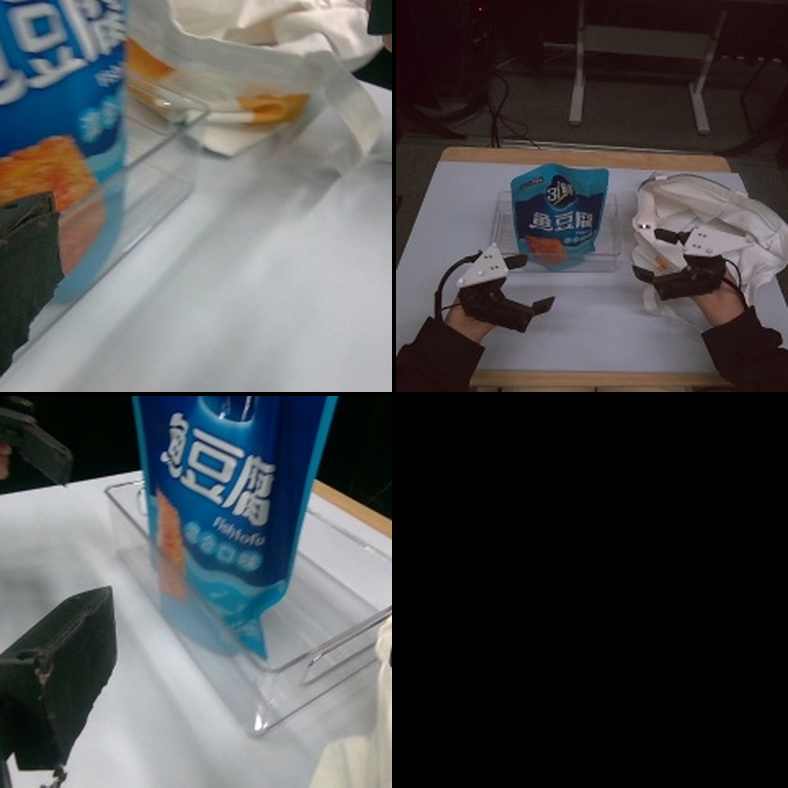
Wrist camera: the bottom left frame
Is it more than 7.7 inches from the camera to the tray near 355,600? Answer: Yep
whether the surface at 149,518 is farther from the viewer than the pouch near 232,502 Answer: Yep
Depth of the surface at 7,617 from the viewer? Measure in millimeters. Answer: 328
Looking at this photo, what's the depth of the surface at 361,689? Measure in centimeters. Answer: 26.9
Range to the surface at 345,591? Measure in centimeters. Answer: 35.9
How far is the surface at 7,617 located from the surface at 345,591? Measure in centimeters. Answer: 32.6
